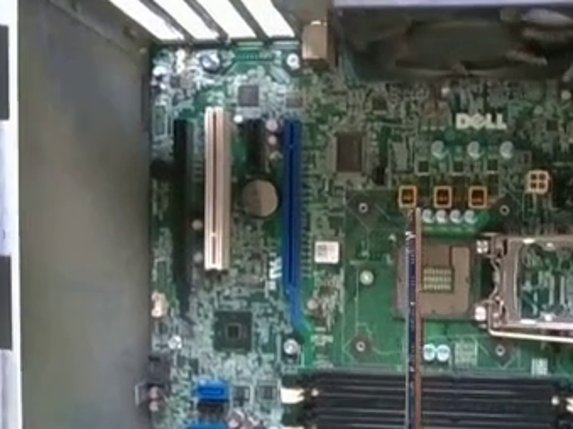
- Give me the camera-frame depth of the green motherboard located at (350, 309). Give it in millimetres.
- 357 mm
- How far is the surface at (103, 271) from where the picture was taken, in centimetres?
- 34 cm
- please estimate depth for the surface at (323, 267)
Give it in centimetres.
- 36 cm
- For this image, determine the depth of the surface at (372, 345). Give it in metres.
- 0.35 m
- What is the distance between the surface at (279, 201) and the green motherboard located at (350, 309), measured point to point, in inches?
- 3 in
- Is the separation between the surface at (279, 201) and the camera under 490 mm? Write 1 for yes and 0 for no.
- 1
